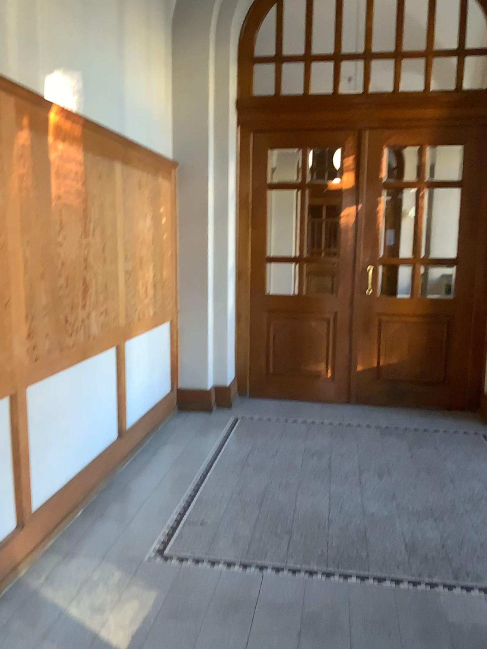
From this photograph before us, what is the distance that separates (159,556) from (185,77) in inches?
153

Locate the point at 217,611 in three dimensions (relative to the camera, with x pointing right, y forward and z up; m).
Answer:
(-0.11, 2.40, -1.22)

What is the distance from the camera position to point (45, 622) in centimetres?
232

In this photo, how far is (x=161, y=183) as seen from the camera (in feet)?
15.3

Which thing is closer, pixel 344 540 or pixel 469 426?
pixel 344 540

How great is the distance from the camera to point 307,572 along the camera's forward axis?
2.72 meters

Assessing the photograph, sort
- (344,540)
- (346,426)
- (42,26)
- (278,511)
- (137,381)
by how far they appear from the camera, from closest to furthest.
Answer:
(42,26) → (344,540) → (278,511) → (137,381) → (346,426)

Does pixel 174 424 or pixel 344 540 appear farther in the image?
pixel 174 424

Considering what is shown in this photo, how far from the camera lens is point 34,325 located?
107 inches

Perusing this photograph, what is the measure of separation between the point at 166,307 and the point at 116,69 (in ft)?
6.48

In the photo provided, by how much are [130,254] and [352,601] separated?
8.54ft

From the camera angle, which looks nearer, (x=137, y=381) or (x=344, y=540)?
(x=344, y=540)

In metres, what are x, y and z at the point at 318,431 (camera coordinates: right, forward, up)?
(0.62, 4.70, -0.90)

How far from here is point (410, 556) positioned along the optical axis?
2.87m

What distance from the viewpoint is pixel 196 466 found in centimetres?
400

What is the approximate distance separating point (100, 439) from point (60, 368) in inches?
32.0

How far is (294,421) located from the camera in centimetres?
499

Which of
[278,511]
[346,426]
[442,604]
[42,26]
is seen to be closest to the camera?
[442,604]

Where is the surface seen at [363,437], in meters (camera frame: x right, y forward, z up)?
(0.97, 4.58, -0.91)

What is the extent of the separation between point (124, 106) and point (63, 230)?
134 centimetres

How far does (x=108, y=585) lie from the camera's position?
2.58 meters

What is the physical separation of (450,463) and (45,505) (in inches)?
109

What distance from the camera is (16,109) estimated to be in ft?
8.23
